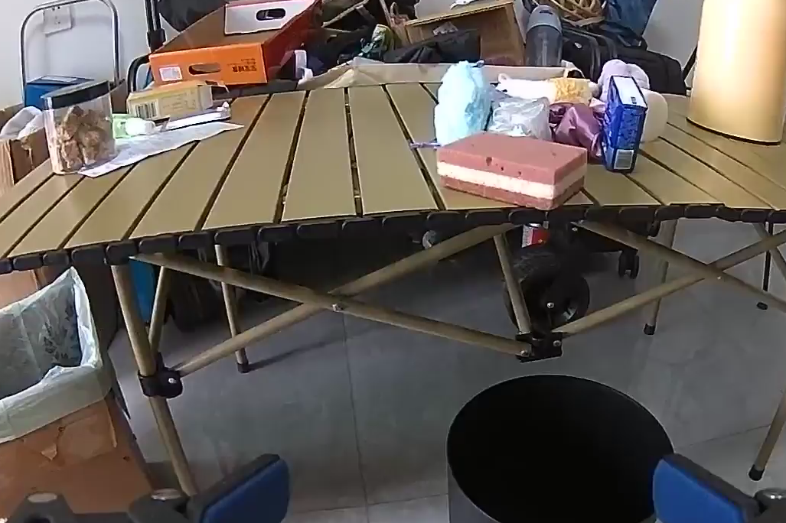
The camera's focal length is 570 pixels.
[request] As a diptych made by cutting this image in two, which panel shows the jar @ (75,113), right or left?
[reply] left
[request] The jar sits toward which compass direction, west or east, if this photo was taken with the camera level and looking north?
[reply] west
